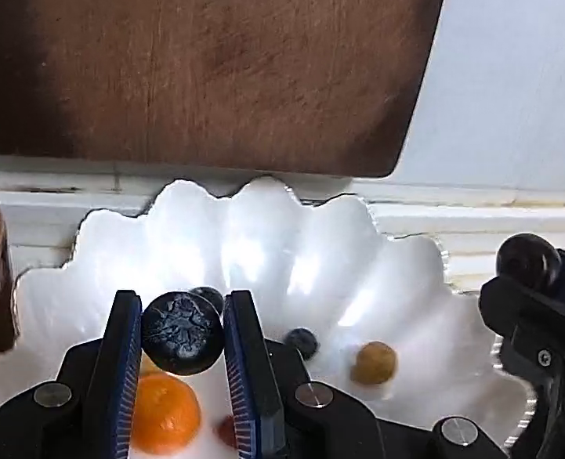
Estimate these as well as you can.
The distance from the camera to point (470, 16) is 28 cm.
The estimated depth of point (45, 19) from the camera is 21 cm.
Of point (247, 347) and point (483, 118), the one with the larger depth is point (483, 118).
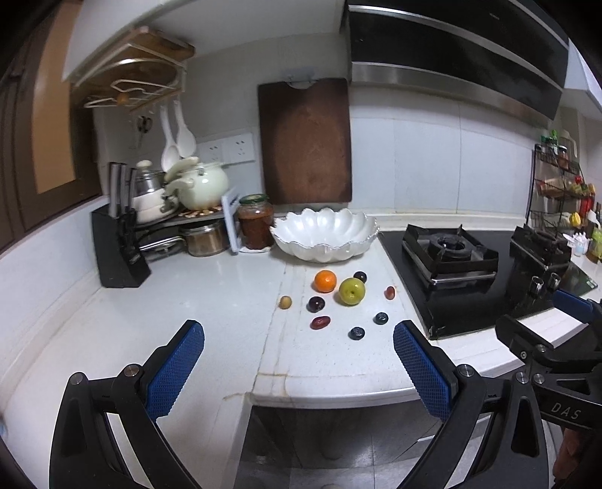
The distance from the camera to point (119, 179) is 40 cm.
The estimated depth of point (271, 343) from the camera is 34 cm.
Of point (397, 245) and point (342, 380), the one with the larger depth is point (397, 245).
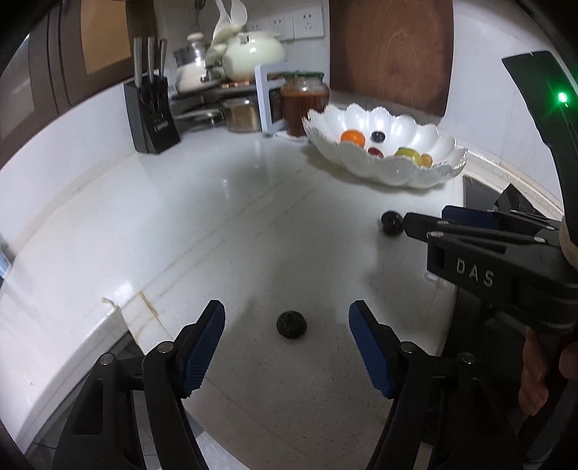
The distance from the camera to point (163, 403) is 5 cm.
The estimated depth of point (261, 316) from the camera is 18 cm.
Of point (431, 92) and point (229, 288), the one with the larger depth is point (431, 92).
